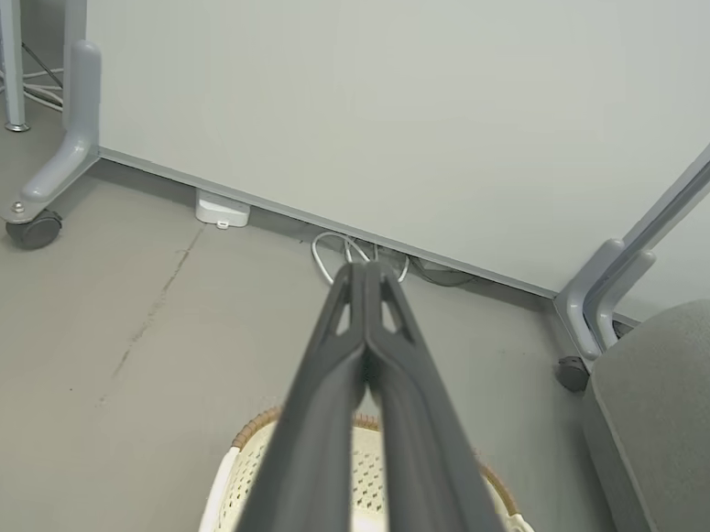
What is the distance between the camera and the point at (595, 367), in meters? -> Approximately 0.700 meters.
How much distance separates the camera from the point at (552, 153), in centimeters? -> Approximately 71.4 centimeters.
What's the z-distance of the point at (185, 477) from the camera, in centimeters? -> Approximately 51.3 centimeters.
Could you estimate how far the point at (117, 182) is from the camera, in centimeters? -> Approximately 81.1 centimeters.
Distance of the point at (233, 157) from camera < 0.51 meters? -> No.
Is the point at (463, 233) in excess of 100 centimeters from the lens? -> No.
